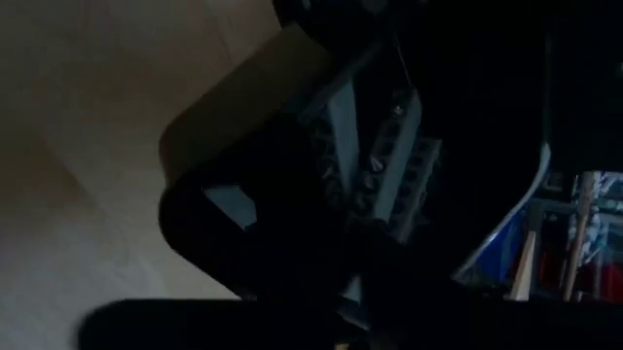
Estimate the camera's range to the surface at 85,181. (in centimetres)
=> 11.5 centimetres.
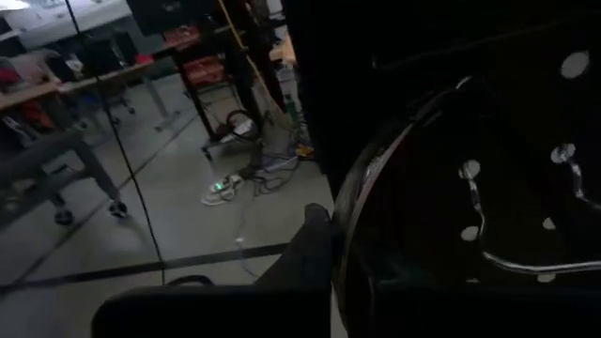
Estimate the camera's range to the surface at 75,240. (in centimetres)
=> 220.1 centimetres.
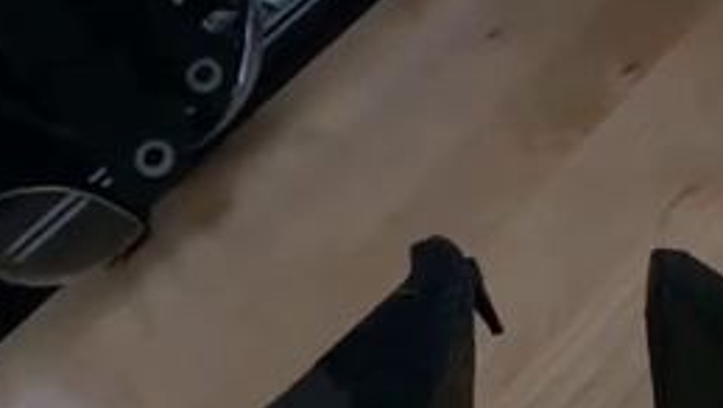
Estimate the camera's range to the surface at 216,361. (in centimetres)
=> 30.5 centimetres.
